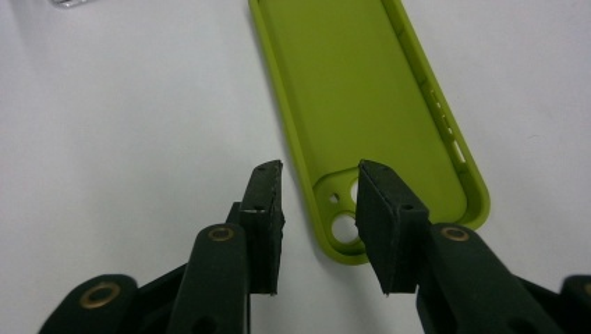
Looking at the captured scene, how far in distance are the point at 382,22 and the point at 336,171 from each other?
0.090m

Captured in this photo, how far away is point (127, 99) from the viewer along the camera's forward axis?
0.147 m

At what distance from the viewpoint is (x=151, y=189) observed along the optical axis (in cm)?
13.5

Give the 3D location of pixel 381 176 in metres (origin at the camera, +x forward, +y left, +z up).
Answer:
(0.090, -0.026, -0.003)

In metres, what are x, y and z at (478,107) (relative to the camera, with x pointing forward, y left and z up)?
(0.155, -0.095, 0.031)

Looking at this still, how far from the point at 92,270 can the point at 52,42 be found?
0.389 feet

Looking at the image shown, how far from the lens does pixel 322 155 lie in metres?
0.143

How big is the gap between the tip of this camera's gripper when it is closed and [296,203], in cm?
2.7

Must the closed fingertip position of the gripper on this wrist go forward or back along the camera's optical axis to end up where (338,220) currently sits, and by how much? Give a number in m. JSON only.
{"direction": "forward", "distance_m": 0.023}

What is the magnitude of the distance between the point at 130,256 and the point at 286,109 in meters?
0.094

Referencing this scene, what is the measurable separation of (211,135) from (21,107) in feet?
0.301

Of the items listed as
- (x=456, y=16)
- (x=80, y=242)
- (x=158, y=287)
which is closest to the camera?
(x=158, y=287)

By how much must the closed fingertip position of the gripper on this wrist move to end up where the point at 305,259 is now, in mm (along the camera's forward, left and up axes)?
(18, 4, -31)

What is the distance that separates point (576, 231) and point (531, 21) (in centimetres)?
11.9

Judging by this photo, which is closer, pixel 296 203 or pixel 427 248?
pixel 427 248

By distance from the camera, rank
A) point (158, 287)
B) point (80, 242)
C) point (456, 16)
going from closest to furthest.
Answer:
1. point (158, 287)
2. point (80, 242)
3. point (456, 16)

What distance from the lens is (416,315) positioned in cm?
12.5

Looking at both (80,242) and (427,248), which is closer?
(427,248)

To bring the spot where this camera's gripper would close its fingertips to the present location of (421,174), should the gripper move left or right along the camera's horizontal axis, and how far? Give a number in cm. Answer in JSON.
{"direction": "right", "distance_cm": 5.1}

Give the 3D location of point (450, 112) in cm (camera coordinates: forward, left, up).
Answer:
(14.6, -7.6, 2.7)

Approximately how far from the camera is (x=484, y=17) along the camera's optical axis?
6.76 inches

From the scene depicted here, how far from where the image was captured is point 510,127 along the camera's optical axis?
15.2 centimetres

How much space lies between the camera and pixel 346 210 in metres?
0.136

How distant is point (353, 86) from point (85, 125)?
0.131m

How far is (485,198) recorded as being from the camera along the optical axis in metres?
0.136

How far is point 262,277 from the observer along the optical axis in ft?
0.255

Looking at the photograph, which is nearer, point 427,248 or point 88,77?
point 427,248
